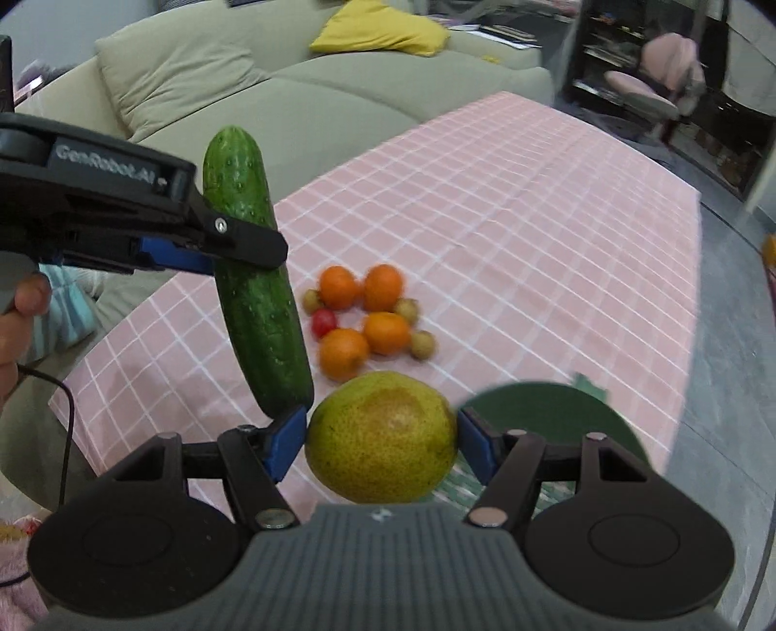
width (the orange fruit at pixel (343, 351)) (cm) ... 4
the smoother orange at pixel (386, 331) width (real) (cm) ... 4
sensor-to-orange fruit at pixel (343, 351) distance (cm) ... 30
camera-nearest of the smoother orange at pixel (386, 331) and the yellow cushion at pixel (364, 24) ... smoother orange
